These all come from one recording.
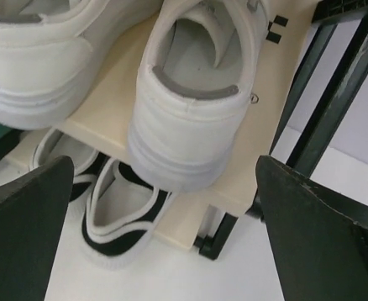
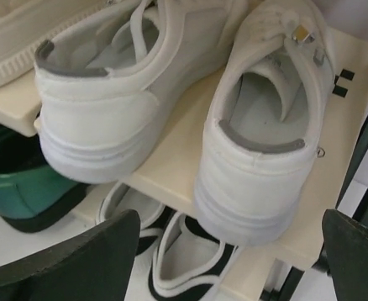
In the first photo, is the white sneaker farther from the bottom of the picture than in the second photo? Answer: yes
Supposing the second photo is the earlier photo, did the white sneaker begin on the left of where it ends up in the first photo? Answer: no
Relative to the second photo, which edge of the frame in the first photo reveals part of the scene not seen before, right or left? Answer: right
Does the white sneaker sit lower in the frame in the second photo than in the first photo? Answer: yes
